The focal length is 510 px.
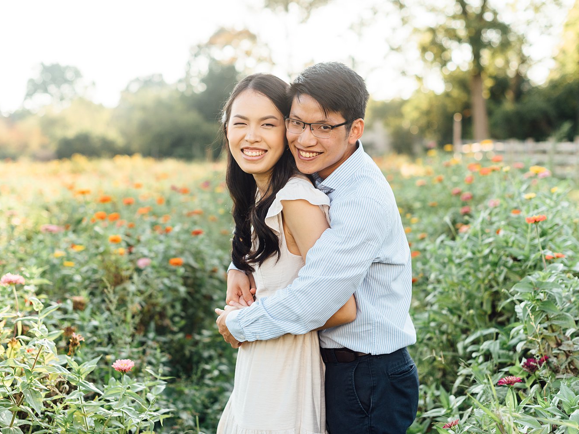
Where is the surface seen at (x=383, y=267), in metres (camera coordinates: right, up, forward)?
(0.28, -0.15, 1.54)

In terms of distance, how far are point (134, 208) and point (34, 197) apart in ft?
4.03

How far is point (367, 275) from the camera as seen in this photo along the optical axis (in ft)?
5.01

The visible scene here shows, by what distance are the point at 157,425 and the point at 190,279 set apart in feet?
4.19

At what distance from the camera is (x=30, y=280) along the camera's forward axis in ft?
6.48

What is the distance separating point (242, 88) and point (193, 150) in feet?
68.2

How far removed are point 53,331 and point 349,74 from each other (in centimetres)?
129

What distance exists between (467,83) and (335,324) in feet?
81.7

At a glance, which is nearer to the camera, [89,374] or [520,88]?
[89,374]

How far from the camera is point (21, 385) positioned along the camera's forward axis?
57.2 inches

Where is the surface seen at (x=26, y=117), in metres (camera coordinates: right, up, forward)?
(-16.59, 6.27, 32.39)

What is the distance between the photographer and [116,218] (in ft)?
12.5

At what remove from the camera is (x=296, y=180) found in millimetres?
1578

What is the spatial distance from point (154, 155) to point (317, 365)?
74.9ft

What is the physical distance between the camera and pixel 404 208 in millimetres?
5402

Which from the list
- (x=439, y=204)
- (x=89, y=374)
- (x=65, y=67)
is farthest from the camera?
(x=65, y=67)

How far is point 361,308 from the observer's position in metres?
1.51

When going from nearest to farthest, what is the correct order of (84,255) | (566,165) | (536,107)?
(84,255) → (566,165) → (536,107)

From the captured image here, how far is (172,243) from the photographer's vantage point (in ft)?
11.5

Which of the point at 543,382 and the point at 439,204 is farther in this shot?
the point at 439,204

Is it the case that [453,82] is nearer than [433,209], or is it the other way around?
[433,209]

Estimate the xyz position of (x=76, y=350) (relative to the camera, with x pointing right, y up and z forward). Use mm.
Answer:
(-789, -495, 1901)

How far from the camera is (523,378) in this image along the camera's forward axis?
1.91 m
